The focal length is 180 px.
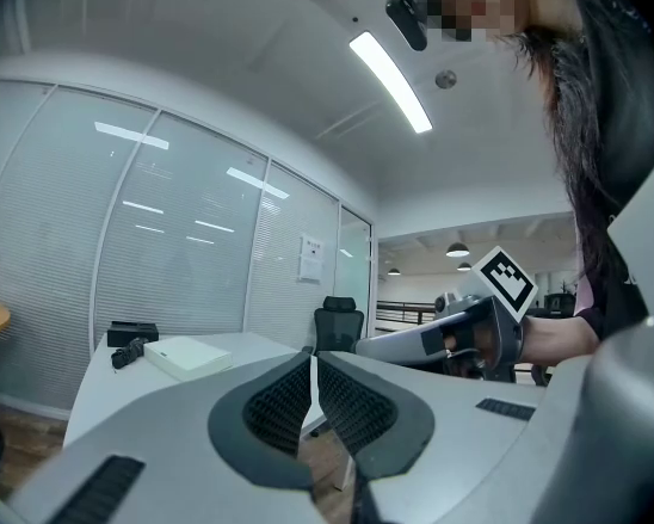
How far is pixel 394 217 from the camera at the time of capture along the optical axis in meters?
2.651

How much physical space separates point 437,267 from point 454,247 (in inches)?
85.09

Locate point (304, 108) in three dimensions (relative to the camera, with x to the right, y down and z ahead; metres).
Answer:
(-0.239, -1.955, 1.878)

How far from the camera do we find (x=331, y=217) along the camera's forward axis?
2062mm

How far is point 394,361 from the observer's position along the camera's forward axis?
0.404 feet

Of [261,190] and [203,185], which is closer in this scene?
[203,185]

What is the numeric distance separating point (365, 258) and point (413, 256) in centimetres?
385.9

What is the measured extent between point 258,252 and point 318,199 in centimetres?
93.4

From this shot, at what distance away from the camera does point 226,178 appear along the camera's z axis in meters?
1.198

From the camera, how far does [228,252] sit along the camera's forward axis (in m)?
1.202

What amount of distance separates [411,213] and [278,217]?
1.922m

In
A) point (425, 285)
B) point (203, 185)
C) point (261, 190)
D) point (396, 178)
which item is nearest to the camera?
point (203, 185)

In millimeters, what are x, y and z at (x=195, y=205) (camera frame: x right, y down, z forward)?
(-901, -397, 1031)

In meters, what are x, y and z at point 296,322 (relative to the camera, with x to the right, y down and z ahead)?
(-0.280, 0.573, 1.619)

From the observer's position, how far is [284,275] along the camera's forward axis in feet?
5.097

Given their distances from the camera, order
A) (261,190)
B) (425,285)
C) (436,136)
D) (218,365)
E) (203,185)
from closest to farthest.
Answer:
(218,365), (203,185), (261,190), (436,136), (425,285)

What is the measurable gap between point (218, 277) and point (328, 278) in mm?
1140

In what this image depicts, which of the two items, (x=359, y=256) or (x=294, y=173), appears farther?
(x=359, y=256)

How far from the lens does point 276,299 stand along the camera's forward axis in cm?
147.8

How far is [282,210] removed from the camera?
1.571 meters

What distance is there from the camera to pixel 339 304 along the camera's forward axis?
5.731 ft

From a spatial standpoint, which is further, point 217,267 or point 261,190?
point 261,190

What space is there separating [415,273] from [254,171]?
5.604 metres
